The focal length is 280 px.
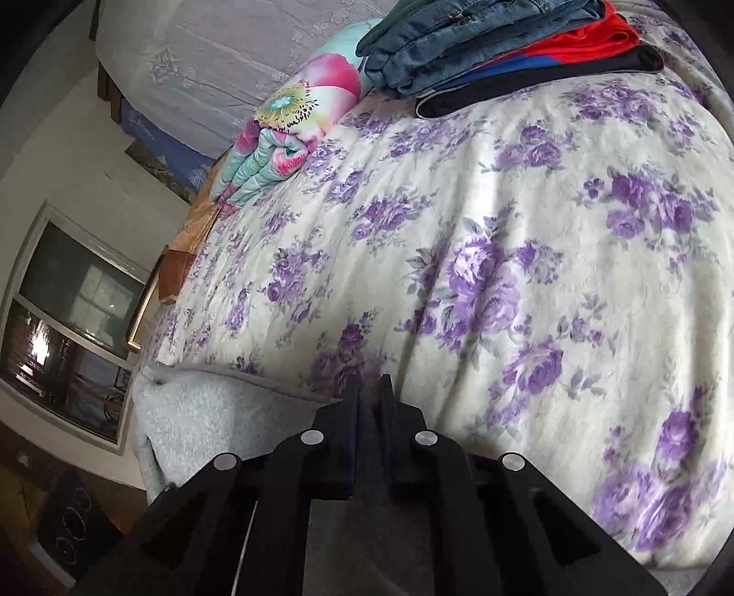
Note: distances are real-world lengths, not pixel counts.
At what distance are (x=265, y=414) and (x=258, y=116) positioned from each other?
14.43 inches

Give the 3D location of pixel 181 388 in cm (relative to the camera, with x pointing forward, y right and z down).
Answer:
(16.2, -13.3, 5.4)

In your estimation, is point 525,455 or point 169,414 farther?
point 169,414

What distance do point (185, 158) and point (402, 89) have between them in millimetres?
1420

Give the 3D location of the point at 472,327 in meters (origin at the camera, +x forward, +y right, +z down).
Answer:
(0.106, 0.041, 0.006)

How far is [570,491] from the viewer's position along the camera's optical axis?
0.055 m

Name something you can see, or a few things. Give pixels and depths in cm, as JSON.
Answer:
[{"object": "bed", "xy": [527, 192], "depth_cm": 11.2}]

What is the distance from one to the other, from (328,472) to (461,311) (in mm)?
80

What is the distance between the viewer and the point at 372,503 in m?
0.090

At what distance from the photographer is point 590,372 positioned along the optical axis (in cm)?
6.8

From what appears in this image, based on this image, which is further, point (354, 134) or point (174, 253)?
point (174, 253)

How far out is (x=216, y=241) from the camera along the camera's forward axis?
522 millimetres

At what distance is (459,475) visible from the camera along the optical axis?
0.060 meters

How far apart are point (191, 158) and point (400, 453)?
153.6cm

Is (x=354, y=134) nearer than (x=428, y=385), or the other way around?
(x=428, y=385)

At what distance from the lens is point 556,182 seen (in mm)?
101

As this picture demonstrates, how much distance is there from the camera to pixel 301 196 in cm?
27.7

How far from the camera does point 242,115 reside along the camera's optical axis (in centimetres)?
71.0
